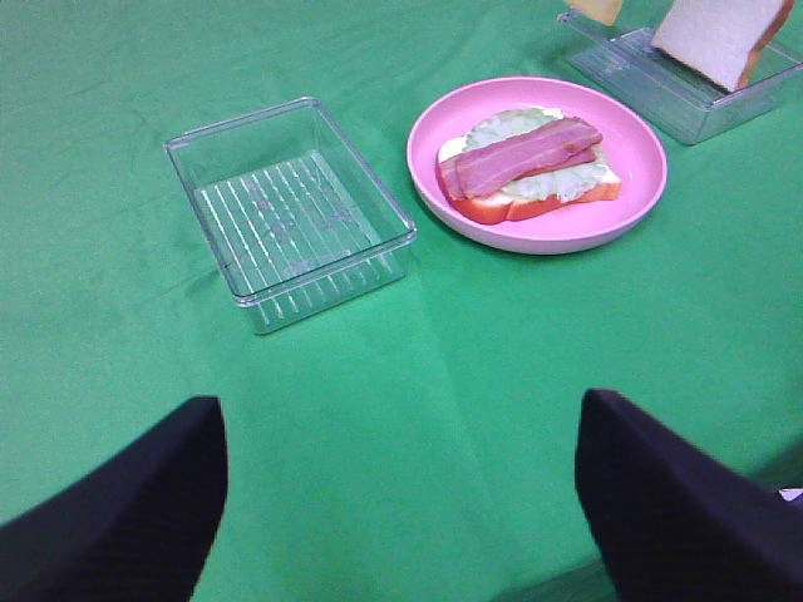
Is the plate at (570,228) more or less of a hazard to an arm working on the left side of the view than to one on the right? Answer in JSON. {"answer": "less"}
Which thirds line would the sandwich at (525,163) have to cross the centre of the frame to reach: left or right? Answer in JSON. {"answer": "left"}
Suppose the right side of the image were blacked out. Would the sandwich be hidden? Answer in JSON. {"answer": "yes"}
